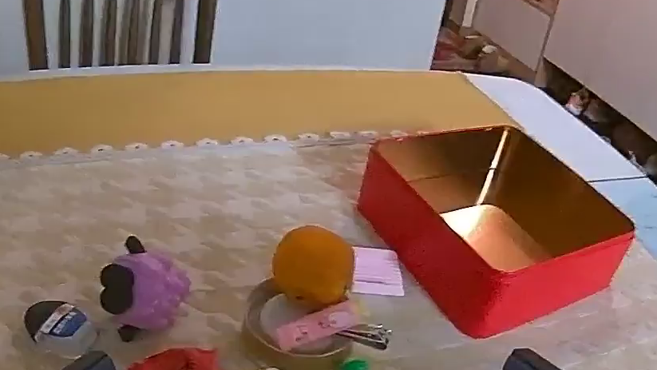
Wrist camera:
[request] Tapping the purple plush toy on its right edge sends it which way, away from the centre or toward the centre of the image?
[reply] away from the centre
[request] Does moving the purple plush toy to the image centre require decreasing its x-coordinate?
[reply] no
